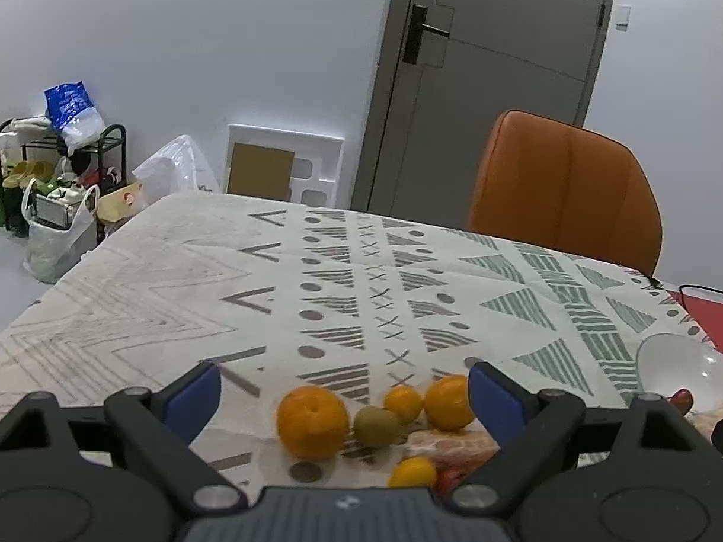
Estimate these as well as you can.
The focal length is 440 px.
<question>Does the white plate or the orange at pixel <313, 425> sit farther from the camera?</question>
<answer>the white plate</answer>
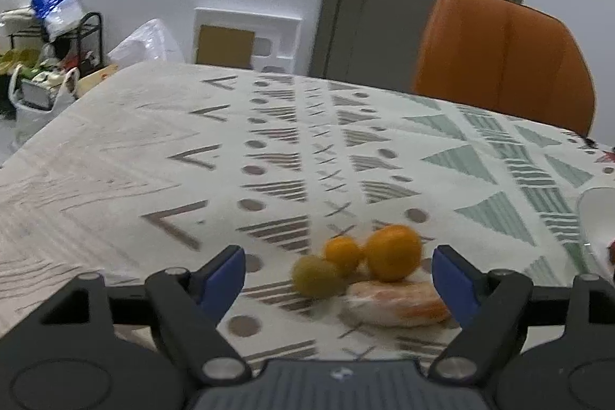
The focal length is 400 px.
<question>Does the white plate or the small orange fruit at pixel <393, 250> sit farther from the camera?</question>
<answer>the white plate</answer>
